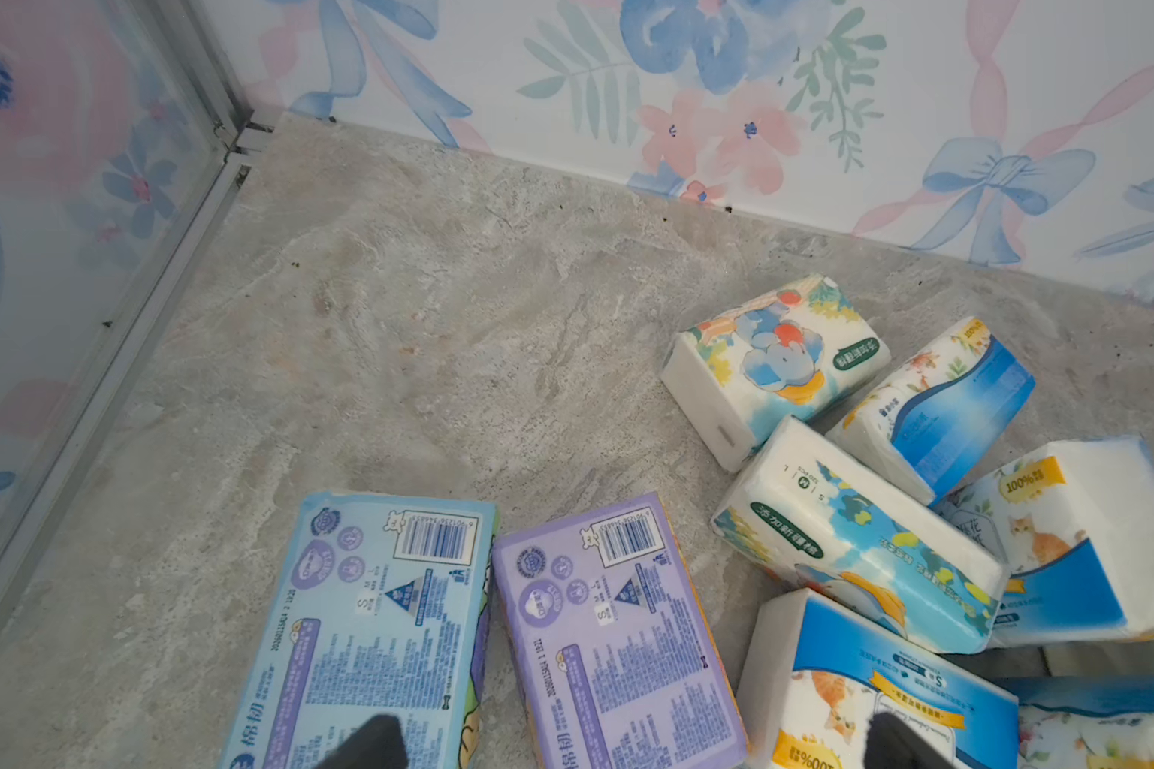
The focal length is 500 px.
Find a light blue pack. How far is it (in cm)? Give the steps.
Pixel: (362, 652)
Edge pixels: (255, 653), (482, 673)
Size in pixels = √((482 − 255)² + (673 − 653)²) = 228 px
Physical size ≈ 9.9 cm
Depth = focal length × physical size / size in pixels = 500 × 9.9 / 228 = 21.7 cm
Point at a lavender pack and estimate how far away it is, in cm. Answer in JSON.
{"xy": [611, 659], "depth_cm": 25.1}
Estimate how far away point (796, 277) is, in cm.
45.9
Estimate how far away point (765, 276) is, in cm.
45.2
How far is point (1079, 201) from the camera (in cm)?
47.8
